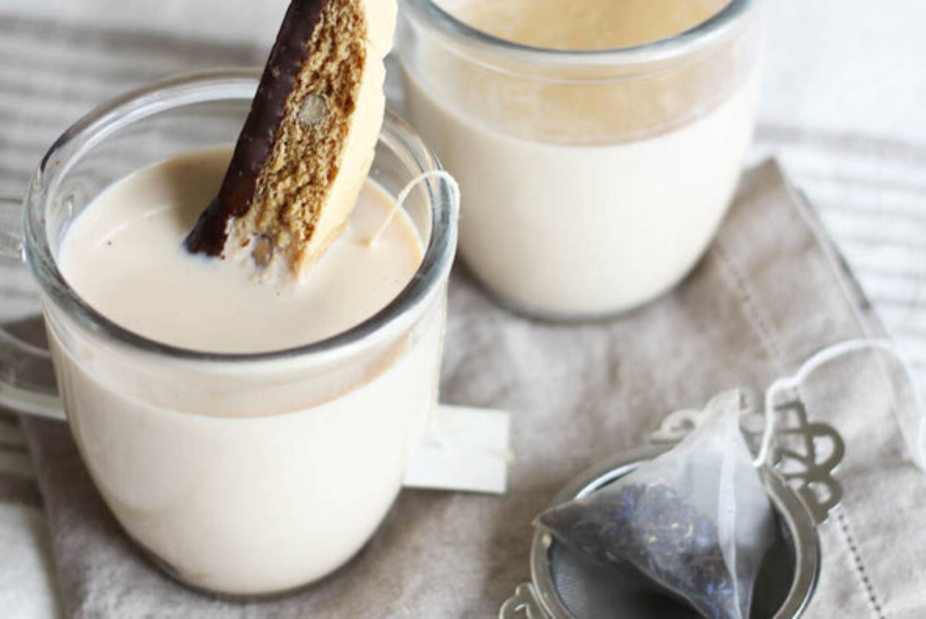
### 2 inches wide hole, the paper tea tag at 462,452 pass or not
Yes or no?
yes

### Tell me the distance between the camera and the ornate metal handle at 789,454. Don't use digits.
fifteen inches

